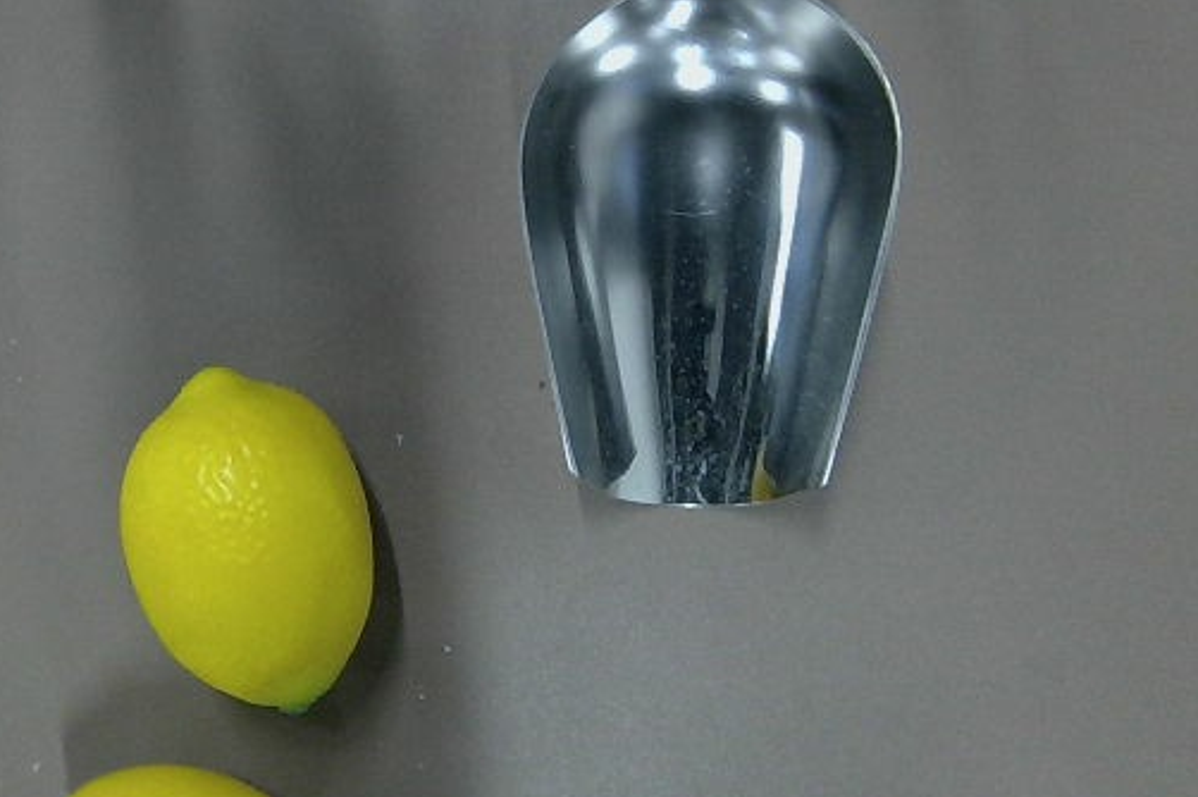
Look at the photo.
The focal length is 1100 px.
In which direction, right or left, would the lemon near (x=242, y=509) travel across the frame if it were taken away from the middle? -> Left.
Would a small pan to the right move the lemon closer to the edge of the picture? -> Yes.
